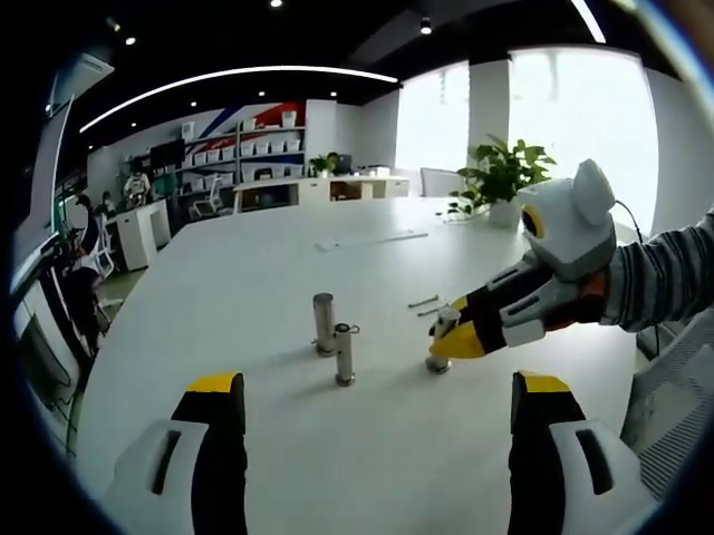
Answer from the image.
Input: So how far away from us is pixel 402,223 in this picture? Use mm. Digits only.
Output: 726
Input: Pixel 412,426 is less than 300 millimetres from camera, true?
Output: Yes.
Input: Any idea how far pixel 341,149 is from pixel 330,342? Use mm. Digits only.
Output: 5786
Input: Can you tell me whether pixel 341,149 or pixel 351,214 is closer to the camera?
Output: pixel 351,214
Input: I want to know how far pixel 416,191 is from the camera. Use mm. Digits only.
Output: 3993
